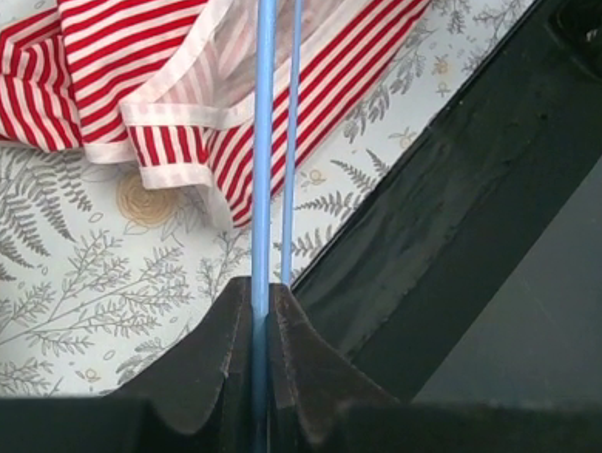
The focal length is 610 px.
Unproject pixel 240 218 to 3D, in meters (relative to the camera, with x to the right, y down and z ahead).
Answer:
(-0.039, -0.005, 0.388)

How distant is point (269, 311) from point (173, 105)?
239 mm

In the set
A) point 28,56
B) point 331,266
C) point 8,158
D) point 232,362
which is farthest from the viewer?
point 331,266

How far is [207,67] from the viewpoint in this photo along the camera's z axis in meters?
0.345

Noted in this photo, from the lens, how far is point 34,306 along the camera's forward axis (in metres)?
0.376

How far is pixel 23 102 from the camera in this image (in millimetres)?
342

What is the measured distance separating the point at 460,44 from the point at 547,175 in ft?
0.401

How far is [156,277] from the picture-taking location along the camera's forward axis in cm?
39.7

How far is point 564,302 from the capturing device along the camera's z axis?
487mm

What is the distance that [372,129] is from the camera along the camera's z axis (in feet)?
1.441

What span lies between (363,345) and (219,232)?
0.131 meters

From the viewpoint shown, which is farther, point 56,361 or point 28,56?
point 56,361

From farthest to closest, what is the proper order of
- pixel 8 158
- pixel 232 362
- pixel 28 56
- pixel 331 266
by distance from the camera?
pixel 331 266
pixel 8 158
pixel 28 56
pixel 232 362

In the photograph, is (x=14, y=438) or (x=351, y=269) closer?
(x=14, y=438)

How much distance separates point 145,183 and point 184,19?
0.097 meters

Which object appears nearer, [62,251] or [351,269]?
[62,251]

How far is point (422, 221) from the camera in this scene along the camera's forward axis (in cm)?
45.1

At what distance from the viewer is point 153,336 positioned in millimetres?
397

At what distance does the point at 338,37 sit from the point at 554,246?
9.22 inches

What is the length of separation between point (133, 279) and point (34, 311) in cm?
6.5

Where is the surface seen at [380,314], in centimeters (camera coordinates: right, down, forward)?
(5.7, 6.3, 44.2)

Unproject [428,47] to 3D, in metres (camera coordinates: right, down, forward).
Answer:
(0.094, -0.132, 0.450)

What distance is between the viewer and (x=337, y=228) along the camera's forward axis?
43.2cm
